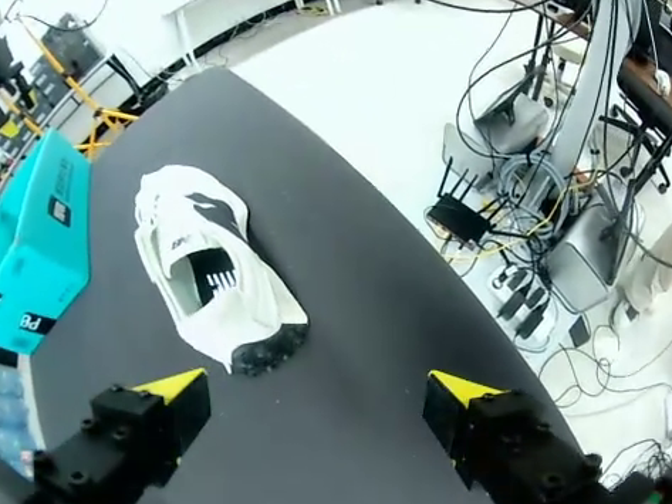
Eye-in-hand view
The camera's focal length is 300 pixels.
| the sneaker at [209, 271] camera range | 28 centimeters |
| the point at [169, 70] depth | 227 centimeters |
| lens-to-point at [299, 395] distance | 24 centimeters |
